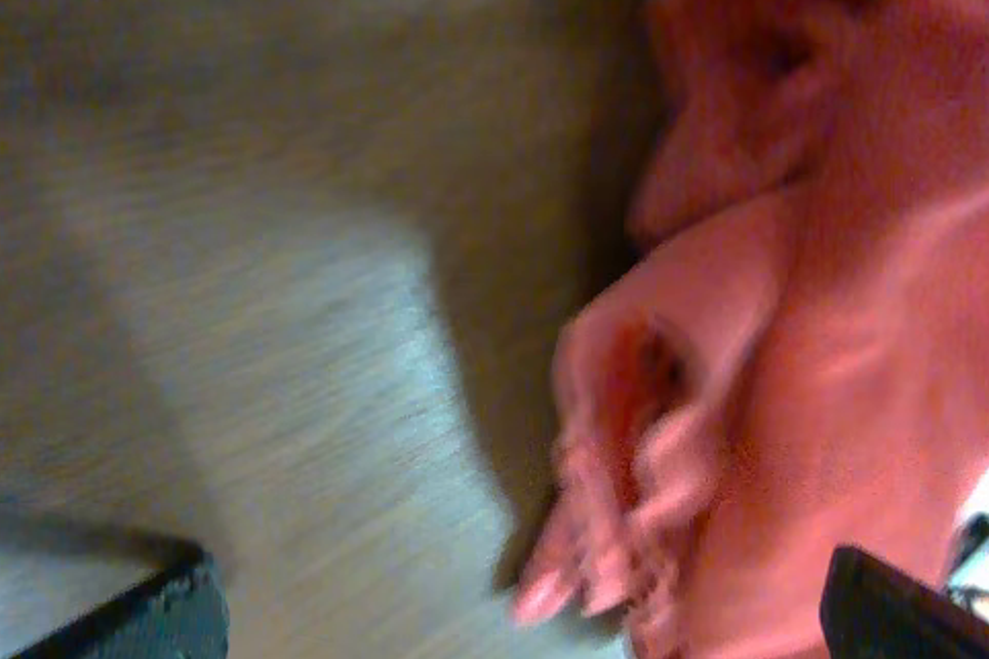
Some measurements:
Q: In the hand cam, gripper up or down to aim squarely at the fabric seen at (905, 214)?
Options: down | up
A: up
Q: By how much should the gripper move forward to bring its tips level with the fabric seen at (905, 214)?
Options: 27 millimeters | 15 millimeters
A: 27 millimeters
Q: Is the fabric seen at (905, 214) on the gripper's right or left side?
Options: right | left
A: right
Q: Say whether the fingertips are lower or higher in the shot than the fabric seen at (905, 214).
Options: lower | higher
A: lower
